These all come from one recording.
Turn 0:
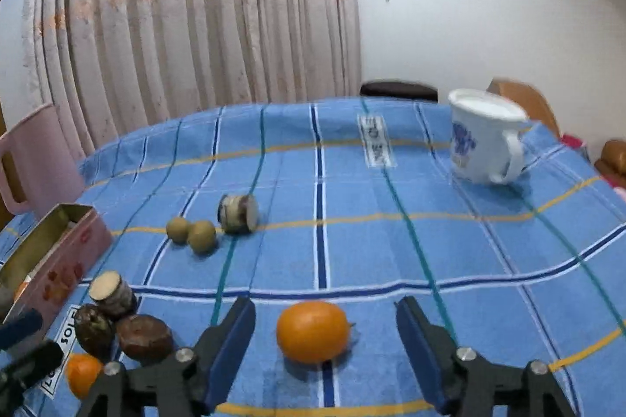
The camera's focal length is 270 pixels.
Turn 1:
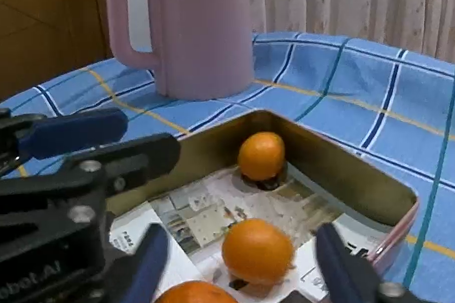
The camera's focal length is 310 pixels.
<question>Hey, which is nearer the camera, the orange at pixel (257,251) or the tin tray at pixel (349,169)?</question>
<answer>The orange.</answer>
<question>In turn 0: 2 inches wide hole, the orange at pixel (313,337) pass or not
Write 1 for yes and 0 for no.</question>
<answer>1</answer>
